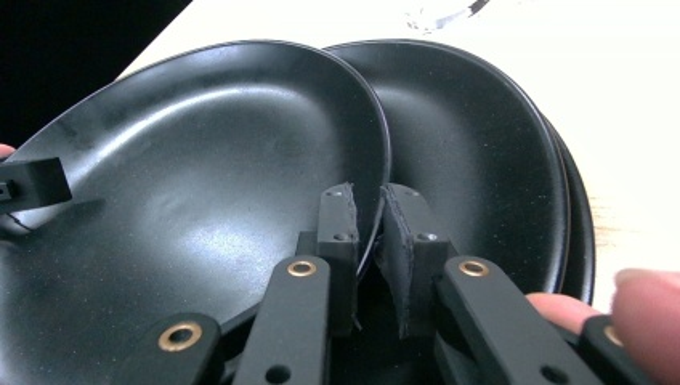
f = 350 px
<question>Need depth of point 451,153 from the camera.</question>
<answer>about 13.7 centimeters</answer>
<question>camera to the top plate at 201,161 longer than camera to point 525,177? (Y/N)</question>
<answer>Y</answer>
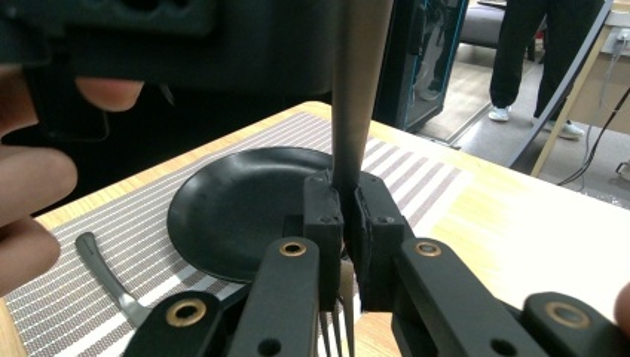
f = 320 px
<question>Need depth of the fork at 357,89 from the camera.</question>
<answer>about 5.6 centimeters</answer>
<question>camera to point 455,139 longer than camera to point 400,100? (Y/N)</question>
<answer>Y</answer>
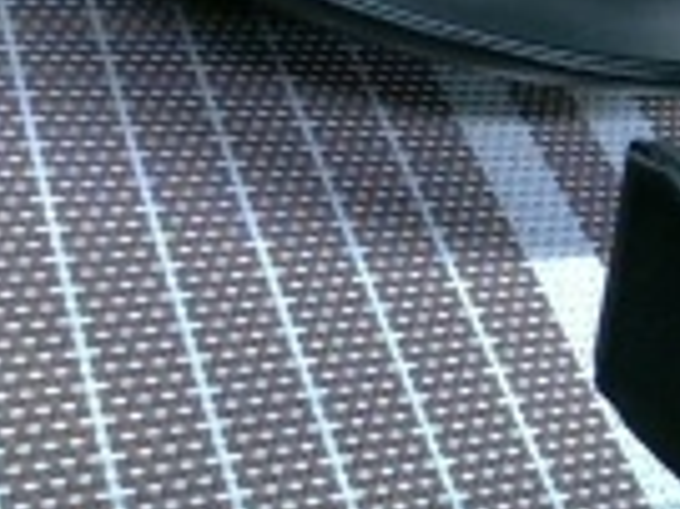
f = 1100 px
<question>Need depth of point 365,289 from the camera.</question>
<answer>about 14.1 centimeters</answer>
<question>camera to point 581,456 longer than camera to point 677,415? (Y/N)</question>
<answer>Y</answer>
